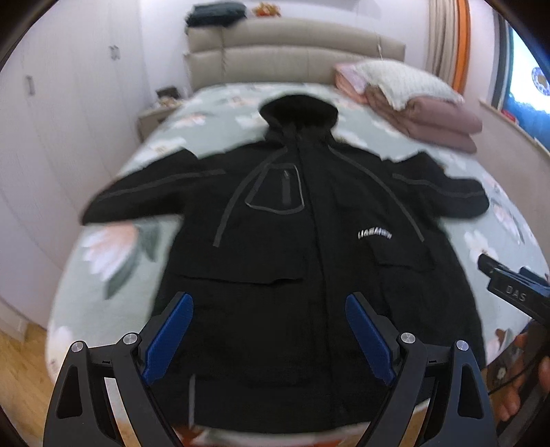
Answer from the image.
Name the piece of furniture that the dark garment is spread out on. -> A bed
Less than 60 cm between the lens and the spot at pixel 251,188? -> yes
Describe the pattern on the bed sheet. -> The sheet is pale with a scattered grey print that looks like leaves or flowers.
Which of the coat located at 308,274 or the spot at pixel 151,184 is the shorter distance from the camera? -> Going with the coat located at 308,274.
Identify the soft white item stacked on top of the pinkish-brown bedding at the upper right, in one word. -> Pillow
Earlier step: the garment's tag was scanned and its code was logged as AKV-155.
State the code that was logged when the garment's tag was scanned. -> AKV-155
